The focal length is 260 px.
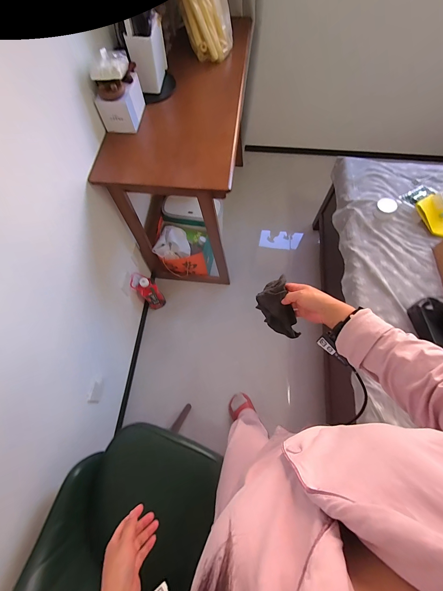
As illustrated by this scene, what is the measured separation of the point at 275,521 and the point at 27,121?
911mm

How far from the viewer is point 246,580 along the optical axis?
17.9cm

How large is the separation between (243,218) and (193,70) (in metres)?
1.15

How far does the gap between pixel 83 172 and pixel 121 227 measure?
26.7cm

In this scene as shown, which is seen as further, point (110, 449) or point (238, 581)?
point (110, 449)

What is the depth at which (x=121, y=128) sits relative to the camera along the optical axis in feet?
2.74

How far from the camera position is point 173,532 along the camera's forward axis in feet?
2.10

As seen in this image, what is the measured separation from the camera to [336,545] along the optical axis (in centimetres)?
17.0

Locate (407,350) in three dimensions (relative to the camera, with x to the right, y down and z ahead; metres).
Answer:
(0.264, 0.079, 0.365)

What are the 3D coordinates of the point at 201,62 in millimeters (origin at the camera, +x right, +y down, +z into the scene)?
(-82, -931, 1025)

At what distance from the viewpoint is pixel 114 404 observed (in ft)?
3.58

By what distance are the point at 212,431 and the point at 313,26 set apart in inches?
86.38

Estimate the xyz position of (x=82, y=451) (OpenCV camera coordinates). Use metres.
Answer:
(-0.474, 0.530, 0.875)

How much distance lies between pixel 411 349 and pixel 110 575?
0.53 metres

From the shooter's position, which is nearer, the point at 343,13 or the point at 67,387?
the point at 67,387

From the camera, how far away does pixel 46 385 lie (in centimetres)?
71.4

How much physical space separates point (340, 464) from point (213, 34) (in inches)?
51.62

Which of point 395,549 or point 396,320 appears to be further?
point 396,320

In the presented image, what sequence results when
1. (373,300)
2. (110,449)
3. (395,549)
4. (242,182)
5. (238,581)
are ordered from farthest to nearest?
1. (242,182)
2. (373,300)
3. (110,449)
4. (238,581)
5. (395,549)

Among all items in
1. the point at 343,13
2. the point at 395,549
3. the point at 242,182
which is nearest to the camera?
the point at 395,549

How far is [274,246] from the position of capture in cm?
279.3

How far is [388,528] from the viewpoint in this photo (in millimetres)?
154

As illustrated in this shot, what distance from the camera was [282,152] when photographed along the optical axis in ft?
5.92
